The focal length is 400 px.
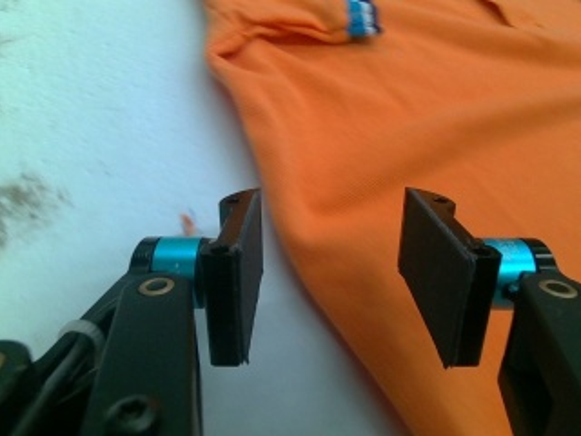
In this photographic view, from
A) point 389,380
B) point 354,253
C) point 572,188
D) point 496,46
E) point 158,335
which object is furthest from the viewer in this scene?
point 496,46

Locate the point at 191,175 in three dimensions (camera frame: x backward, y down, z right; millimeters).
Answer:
(-135, -15, -34)

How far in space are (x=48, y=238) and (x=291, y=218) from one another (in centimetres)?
6.9

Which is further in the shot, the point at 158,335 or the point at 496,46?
the point at 496,46

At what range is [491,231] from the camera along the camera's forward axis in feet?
0.485

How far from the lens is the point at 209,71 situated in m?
0.165

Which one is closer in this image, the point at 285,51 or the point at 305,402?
the point at 305,402

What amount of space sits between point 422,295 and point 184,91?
0.119 metres

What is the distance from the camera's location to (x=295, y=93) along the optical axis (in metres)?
0.158

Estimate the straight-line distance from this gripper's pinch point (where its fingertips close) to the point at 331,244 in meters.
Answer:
0.004

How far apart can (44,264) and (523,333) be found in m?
0.116

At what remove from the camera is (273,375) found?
106mm

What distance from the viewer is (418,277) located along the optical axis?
0.094 meters

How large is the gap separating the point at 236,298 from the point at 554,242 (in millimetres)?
139

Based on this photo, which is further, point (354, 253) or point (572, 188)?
point (572, 188)

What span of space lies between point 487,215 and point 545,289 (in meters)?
0.090

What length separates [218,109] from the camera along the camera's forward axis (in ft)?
0.505

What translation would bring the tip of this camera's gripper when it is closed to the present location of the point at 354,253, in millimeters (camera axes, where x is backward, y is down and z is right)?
(-5, 3, 8)

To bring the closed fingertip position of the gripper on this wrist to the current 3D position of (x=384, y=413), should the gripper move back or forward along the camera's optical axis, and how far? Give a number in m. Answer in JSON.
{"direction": "back", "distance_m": 0.019}

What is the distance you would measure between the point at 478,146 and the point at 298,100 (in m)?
0.081

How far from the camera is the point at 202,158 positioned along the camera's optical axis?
0.459 ft

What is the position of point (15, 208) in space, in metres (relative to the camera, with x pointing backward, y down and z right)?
(-0.115, -0.003, -0.080)

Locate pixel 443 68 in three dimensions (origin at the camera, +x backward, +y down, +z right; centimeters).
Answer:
(-19.1, -7.3, 7.5)

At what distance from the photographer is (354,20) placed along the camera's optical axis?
18.2 cm

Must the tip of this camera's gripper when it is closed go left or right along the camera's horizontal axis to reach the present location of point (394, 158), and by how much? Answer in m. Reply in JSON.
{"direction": "right", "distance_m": 0.028}

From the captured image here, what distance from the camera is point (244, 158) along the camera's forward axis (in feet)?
0.453

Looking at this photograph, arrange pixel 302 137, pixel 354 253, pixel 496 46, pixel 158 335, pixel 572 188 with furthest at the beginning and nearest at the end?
pixel 496 46, pixel 572 188, pixel 302 137, pixel 354 253, pixel 158 335
